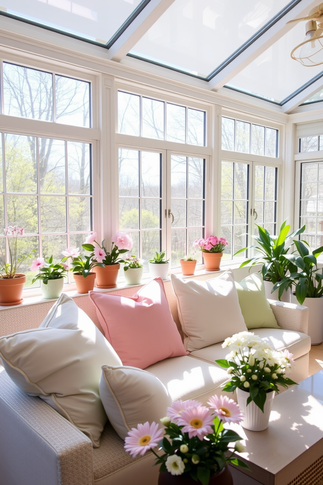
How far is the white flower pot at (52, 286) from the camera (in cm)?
257.0
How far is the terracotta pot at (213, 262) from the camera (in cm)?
377.7
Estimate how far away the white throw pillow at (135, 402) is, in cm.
150.3
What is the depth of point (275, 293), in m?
3.910
